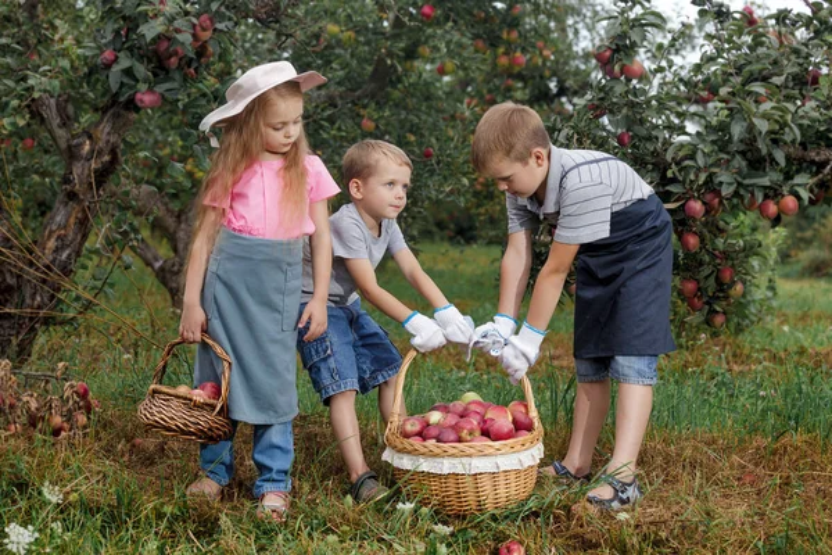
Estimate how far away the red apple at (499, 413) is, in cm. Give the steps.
Edges: (484, 414), (512, 417)
Real size ~ 8.7 cm
Apparent size = sqrt((512 - 484)**2 + (417 - 414)**2) = 28 px
Focal length ~ 920 px
Distance from the camera = focal length * real size / apparent size = 920 * 8.7 / 28 = 285.9 cm
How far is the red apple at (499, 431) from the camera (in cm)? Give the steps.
Edges: (488, 429), (514, 429)
Real size ~ 8.0 cm
Apparent size = 514 - 488 = 26 px
Distance from the camera = focal length * real size / apparent size = 920 * 8.0 / 26 = 283.1 cm
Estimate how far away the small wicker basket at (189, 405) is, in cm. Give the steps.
Edges: (203, 333), (203, 443)
Real size ~ 32.2 cm
Apparent size = 443 - 333 = 110 px
Distance from the camera = focal length * real size / apparent size = 920 * 32.2 / 110 = 269.3 cm
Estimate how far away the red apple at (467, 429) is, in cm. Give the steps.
Edges: (454, 429), (480, 429)
Real size ~ 7.7 cm
Apparent size = 480 - 454 = 26 px
Distance from the camera = focal length * real size / apparent size = 920 * 7.7 / 26 = 272.5 cm
